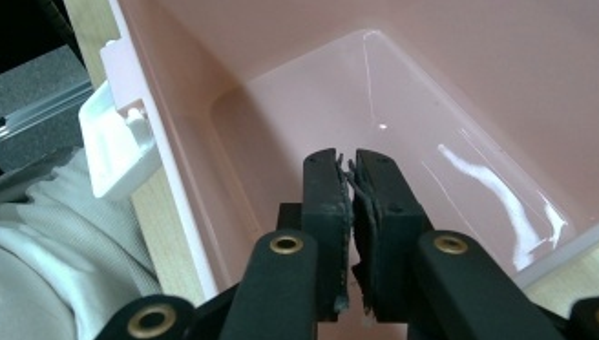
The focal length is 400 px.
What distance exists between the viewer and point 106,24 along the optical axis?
0.364 m

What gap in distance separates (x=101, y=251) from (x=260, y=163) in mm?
151

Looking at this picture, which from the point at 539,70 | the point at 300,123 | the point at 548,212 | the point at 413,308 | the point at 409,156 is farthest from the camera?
the point at 300,123

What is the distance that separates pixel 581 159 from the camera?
0.185 m

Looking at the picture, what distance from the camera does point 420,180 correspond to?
22.9cm

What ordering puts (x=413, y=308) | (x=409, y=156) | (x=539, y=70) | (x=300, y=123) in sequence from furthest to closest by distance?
(x=300, y=123), (x=409, y=156), (x=539, y=70), (x=413, y=308)

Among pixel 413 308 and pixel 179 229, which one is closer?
pixel 413 308

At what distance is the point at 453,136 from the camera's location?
0.239 m

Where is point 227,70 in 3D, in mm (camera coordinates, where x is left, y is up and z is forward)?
(50, 69, 273)

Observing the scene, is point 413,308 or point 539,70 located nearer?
point 413,308

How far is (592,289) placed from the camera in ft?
0.610

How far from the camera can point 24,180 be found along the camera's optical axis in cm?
37.7

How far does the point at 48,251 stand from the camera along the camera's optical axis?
0.949ft

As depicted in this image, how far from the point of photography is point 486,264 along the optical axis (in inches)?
2.56

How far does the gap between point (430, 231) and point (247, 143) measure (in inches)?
7.84

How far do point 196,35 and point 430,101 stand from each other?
6.05 inches

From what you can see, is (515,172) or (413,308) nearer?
(413,308)

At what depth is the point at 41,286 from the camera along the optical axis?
271 millimetres

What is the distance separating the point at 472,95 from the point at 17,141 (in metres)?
1.249

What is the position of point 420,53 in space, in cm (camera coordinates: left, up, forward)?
(-8.2, 7.9, 26.4)

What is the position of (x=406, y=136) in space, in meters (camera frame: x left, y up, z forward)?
(-0.067, 0.021, 0.245)

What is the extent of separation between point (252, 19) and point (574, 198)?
210 millimetres

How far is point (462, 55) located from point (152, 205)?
210 mm
